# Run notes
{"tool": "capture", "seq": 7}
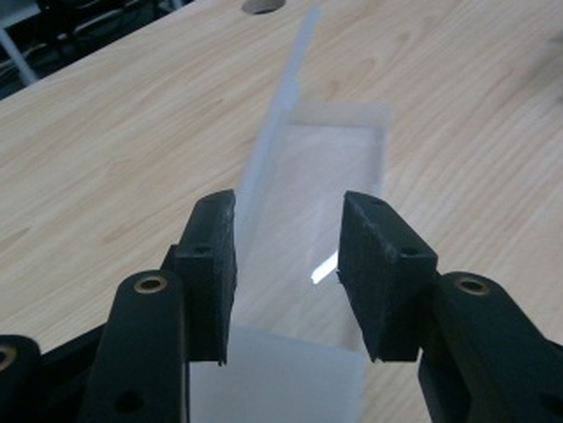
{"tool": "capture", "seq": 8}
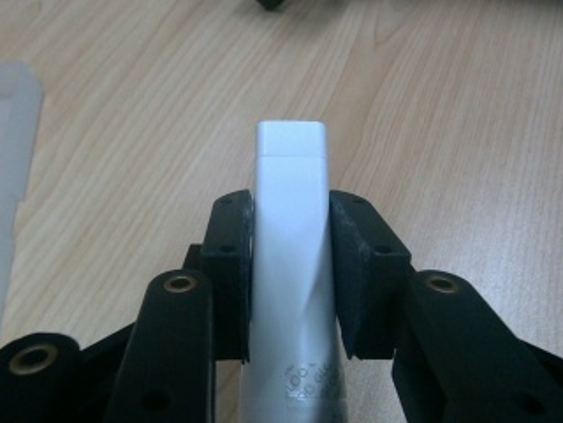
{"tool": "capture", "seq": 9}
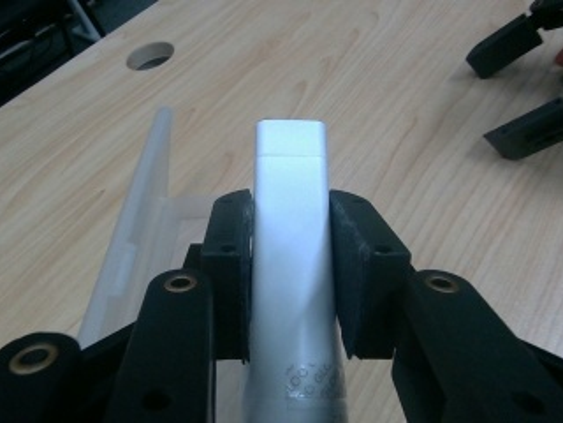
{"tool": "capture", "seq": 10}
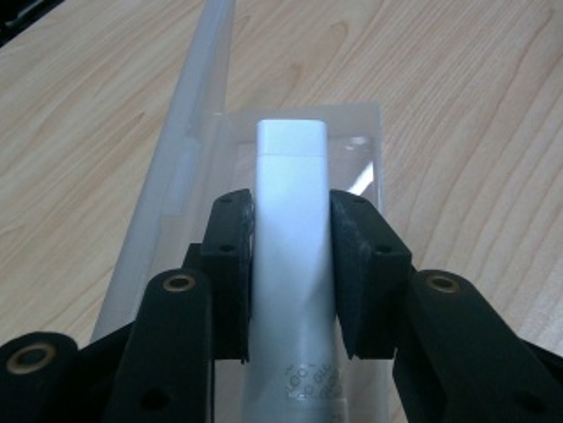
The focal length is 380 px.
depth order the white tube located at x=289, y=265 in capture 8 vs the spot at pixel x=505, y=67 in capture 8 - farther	the spot at pixel x=505, y=67 in capture 8
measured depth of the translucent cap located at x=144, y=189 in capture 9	14 centimeters
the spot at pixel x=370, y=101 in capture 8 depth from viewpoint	19 centimeters
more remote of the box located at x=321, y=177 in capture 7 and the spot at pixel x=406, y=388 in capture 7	the box located at x=321, y=177 in capture 7
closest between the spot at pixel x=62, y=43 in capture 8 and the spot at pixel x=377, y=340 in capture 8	the spot at pixel x=377, y=340 in capture 8
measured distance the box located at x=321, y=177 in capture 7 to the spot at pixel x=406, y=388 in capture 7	13 centimeters
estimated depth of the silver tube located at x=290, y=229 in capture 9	10 centimeters
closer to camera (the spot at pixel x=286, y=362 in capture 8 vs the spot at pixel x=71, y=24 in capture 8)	the spot at pixel x=286, y=362 in capture 8
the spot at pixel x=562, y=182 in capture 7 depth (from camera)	23 centimeters
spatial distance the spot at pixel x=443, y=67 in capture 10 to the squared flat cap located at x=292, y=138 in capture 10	12 centimeters
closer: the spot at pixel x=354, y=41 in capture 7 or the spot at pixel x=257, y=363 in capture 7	the spot at pixel x=257, y=363 in capture 7
